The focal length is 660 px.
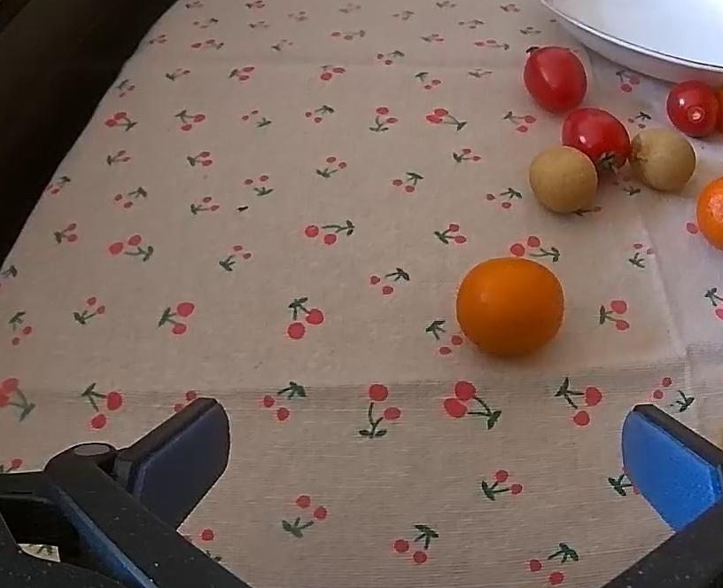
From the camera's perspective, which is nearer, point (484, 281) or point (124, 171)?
point (484, 281)

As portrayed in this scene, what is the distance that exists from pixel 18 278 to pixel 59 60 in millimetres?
150

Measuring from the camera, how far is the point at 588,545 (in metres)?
0.18

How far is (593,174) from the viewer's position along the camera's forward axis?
25.7cm

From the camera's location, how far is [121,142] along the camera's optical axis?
0.990 ft

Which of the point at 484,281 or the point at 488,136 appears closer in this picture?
the point at 484,281

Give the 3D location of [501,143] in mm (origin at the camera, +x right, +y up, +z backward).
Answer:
(64, 69, -296)

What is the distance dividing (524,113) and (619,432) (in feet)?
0.56

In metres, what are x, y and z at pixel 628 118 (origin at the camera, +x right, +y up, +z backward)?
(0.134, 0.088, -0.308)

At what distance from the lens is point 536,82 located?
0.30 m

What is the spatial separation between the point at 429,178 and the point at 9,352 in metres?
0.19

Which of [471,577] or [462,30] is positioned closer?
[471,577]

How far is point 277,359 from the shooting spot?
22.7 cm

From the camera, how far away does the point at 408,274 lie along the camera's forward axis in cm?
24.9

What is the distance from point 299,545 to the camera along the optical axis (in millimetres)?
187

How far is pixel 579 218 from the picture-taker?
264 millimetres

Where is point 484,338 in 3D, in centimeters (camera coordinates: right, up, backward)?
(4.0, -1.5, -21.4)

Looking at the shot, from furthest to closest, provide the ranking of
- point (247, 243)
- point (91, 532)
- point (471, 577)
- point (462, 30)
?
point (462, 30)
point (247, 243)
point (471, 577)
point (91, 532)

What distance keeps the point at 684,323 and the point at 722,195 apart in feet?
0.19

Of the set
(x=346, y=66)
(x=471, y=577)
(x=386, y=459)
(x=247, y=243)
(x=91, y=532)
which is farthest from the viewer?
(x=346, y=66)

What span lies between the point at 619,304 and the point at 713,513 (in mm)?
172

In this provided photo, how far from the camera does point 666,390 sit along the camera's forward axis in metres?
0.21

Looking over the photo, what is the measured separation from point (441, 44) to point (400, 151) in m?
0.10
